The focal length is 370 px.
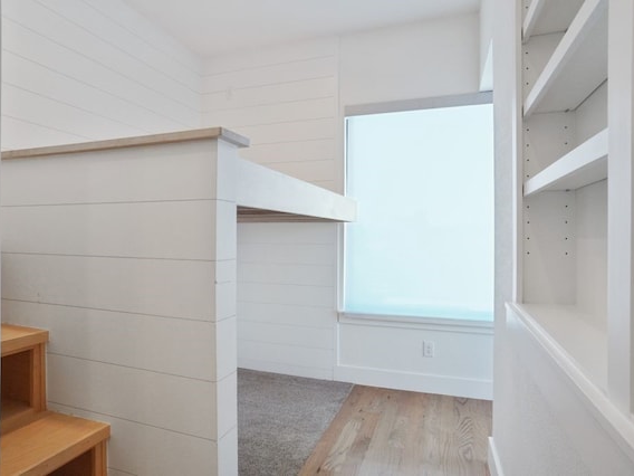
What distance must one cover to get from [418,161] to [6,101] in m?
2.44

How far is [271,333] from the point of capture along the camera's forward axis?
3.04 m

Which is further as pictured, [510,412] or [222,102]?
[222,102]

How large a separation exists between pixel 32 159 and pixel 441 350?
100 inches

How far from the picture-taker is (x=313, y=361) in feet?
9.56

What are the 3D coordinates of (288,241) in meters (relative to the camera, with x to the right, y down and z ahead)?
(-0.23, 0.03, 3.00)

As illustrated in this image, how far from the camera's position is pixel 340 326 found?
2872 mm

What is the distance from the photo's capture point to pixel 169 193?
120 cm

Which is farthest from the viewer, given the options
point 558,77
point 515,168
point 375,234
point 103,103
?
point 375,234

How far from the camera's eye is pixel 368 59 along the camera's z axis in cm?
281

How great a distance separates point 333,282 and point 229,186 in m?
1.82

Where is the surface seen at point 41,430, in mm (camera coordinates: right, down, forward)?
(-929, 650, 1260)

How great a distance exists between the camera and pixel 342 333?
2.87 metres

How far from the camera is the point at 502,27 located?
150 centimetres

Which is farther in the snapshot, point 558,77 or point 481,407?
point 481,407

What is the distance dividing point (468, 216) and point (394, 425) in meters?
1.45

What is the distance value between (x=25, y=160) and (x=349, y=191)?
6.56ft

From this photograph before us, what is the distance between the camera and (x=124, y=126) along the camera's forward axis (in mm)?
2533

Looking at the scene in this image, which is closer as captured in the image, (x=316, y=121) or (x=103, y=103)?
(x=103, y=103)

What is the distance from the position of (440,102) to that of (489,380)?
1953 millimetres

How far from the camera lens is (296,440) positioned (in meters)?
1.99

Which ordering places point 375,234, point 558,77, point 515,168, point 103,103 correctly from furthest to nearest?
point 375,234 > point 103,103 > point 515,168 > point 558,77

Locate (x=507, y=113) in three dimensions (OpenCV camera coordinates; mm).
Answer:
(713, -467, 1405)
